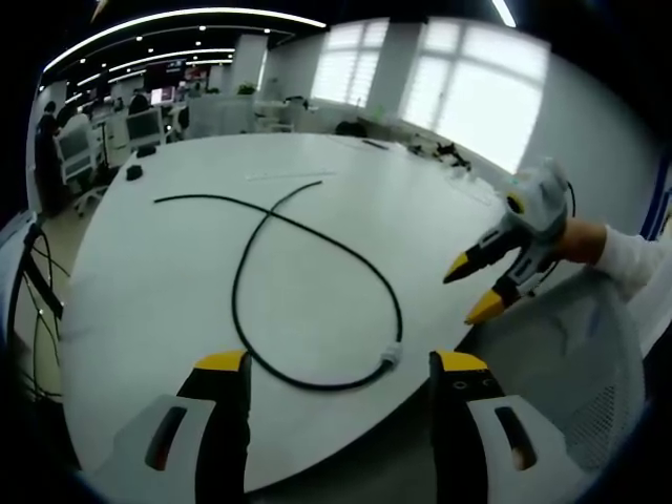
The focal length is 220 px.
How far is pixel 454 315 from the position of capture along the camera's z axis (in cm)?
32.4

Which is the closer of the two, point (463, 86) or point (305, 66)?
point (463, 86)

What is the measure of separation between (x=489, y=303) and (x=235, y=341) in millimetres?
291

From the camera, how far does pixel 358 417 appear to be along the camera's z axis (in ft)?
0.605

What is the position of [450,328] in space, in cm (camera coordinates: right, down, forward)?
(17.5, 11.7, 30.2)

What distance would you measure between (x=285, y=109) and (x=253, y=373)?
3.367 metres

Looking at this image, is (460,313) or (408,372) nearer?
(408,372)

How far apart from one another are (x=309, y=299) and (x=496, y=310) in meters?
0.238

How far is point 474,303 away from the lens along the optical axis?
1.166 feet

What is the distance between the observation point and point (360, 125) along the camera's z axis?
1537mm

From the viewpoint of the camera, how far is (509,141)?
59.95 inches

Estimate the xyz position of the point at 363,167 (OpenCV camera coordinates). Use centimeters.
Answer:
(9.5, -33.2, 80.9)

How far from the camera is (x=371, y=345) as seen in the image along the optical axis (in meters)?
0.258

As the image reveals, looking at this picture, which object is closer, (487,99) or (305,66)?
(487,99)

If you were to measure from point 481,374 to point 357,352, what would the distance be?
0.190 meters

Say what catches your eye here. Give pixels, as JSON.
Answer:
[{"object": "cable gland", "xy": [391, 358]}]

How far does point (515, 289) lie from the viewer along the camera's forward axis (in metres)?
0.189

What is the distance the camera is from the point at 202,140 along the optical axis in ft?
2.554
